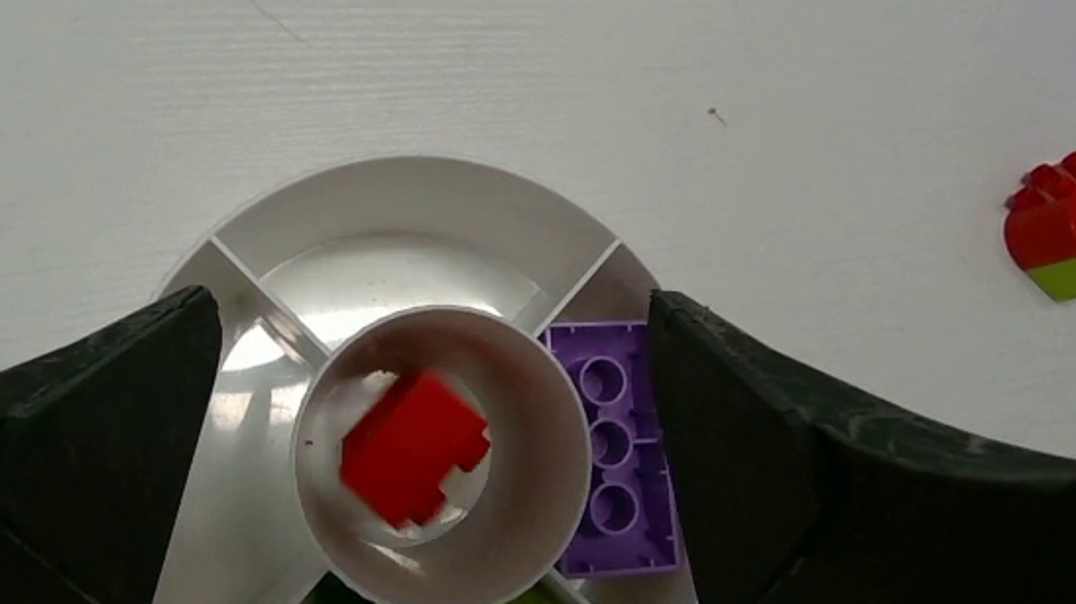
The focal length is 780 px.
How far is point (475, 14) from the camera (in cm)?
32.3
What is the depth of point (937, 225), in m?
0.333
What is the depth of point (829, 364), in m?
0.307
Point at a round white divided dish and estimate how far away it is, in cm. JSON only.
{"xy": [504, 526], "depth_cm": 17.7}
